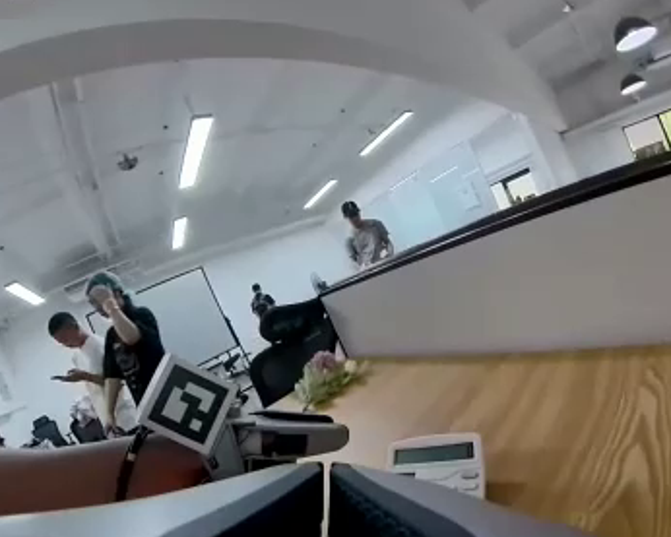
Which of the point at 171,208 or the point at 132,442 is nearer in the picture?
the point at 132,442

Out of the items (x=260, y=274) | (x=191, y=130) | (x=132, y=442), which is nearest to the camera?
(x=132, y=442)

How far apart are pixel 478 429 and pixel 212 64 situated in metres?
3.77

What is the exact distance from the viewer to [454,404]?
16.98 inches

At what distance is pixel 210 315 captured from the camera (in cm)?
273.1

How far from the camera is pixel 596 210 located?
1.181ft

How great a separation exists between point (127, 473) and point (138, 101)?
3.71 m

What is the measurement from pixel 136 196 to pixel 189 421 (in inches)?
198.30

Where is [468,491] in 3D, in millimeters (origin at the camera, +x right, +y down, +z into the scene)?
(136, 216, 222)

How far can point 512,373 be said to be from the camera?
17.35 inches

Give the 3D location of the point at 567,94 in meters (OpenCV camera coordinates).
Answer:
(4.675, -3.816, 4.855)

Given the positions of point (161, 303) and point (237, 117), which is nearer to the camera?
point (161, 303)

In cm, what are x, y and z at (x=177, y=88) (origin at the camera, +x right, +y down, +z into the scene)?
(-168.3, -203.2, 282.8)

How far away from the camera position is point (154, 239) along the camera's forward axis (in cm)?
509.3

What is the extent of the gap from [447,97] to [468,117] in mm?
500

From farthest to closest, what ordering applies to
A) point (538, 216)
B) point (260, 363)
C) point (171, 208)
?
1. point (171, 208)
2. point (260, 363)
3. point (538, 216)

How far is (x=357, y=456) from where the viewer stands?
40.4 cm

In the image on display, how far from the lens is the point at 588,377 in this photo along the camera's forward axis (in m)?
0.33

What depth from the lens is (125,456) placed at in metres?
0.20

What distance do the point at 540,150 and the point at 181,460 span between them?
5628 mm

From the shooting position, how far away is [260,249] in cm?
591.8

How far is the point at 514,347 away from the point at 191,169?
3.46 meters

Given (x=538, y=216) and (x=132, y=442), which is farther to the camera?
(x=538, y=216)
